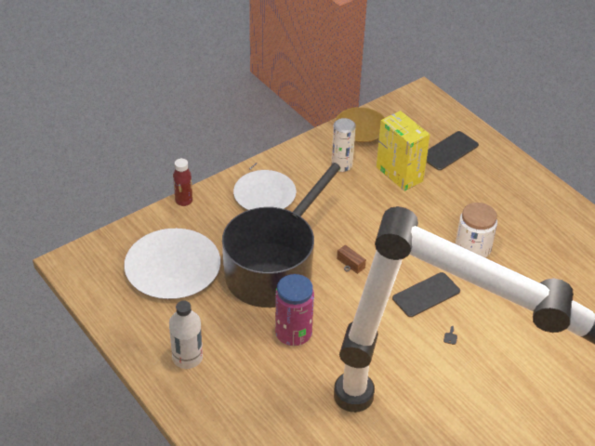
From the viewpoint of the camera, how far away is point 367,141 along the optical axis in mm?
2674

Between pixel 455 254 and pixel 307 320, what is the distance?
50.1cm

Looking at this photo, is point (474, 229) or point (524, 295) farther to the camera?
point (474, 229)

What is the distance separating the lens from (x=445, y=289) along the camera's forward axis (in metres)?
2.35

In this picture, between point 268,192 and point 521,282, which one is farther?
point 268,192

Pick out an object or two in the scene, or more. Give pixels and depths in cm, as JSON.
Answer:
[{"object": "jar", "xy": [294, 309], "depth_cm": 214.7}, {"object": "plate", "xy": [264, 190], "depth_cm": 256.6}]

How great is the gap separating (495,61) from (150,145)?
1.52 metres

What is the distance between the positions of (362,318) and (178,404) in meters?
0.44

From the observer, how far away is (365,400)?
2.10m

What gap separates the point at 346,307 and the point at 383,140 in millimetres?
464

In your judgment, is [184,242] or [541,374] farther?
[184,242]

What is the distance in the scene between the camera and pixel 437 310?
2.31 metres

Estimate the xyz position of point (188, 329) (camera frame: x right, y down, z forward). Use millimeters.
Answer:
(-217, 211, 2108)

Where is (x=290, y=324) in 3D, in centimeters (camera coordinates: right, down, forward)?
(-1.4, 20.9, 218.1)

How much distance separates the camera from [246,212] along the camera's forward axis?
7.728 ft

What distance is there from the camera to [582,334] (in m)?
1.79

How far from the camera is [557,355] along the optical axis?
2234 millimetres

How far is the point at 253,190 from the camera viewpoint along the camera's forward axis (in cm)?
256.3
